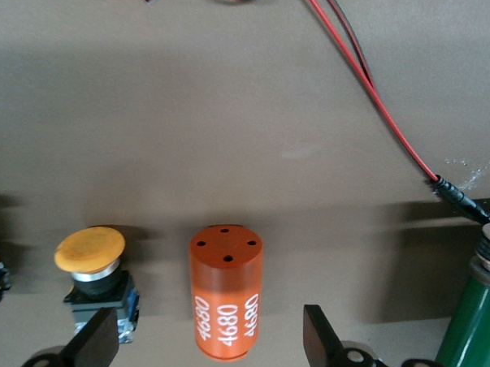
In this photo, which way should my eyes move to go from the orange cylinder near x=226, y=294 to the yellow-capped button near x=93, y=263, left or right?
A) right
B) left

B) left

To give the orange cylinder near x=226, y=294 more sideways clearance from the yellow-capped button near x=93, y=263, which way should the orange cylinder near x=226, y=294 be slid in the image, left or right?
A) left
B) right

B) right

